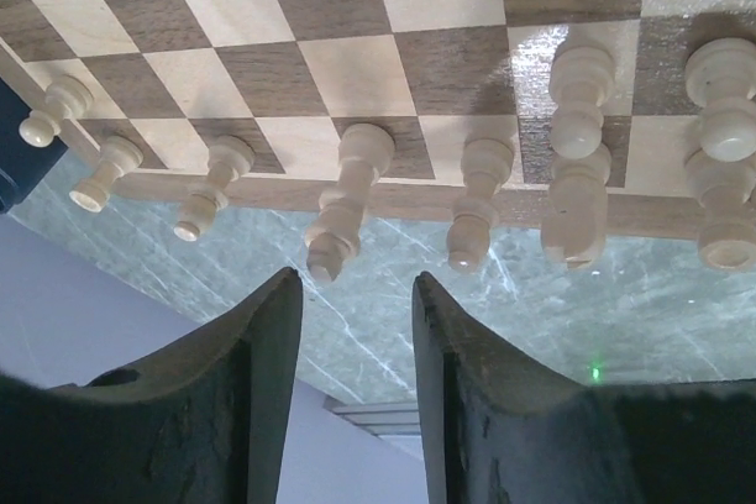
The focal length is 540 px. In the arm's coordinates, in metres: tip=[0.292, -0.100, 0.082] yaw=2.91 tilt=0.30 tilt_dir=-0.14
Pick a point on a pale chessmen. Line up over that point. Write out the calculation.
Pale chessmen: at (367, 145)
Where the gripper would land: (408, 147)
Offset right in the image ≈ -0.012 m
Offset up in the image ≈ 0.004 m
Image right, in the arm's axes = (cos(yaw), sin(yaw)) = (cos(2.91), sin(2.91)) = (-0.973, 0.230)
Image up, in the arm's axes = (-sin(yaw), cos(yaw)) = (-0.230, -0.973)
Move = offset right × image right + offset up × image up = -0.012 × (-0.973, 0.230) + 0.004 × (-0.230, -0.973) = (0.011, -0.007) m
New position = tip + move = (0.292, -0.100) + (0.011, -0.007) = (0.303, -0.107) m
Distance to move = √(0.011² + (-0.007)²) = 0.013 m
Lined up before the move (within 0.02 m)? 0.013 < 0.02, so yes
